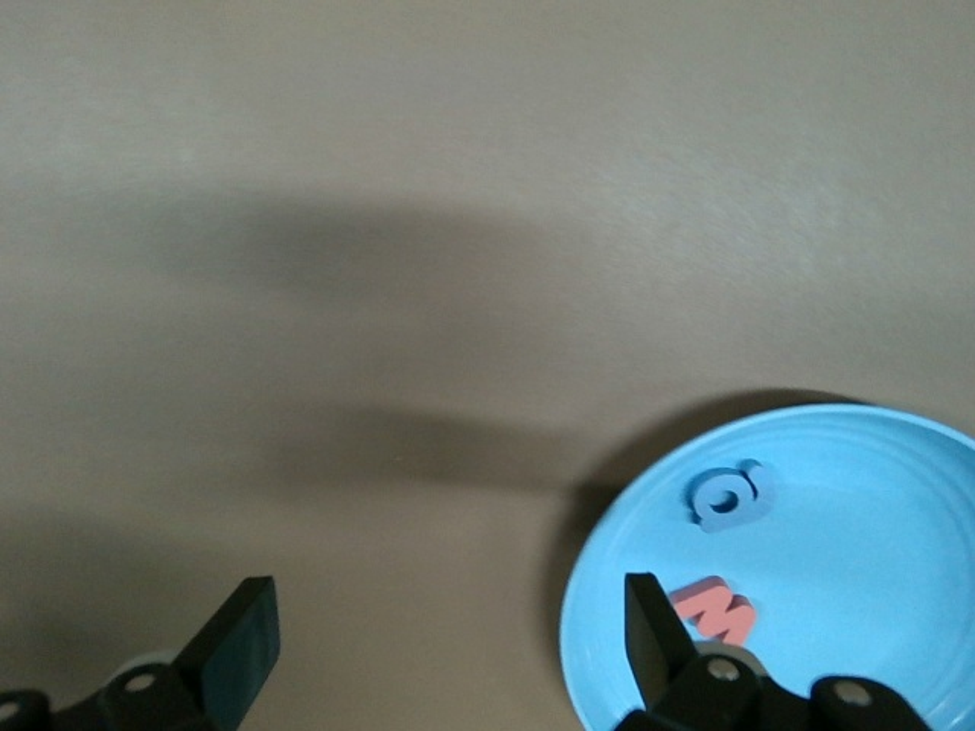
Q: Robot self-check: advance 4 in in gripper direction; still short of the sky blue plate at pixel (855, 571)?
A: No.
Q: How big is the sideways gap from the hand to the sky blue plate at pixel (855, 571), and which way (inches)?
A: Looks like 6.5 in right.
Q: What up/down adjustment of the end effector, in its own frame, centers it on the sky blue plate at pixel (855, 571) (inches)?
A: It's 1.4 in down.
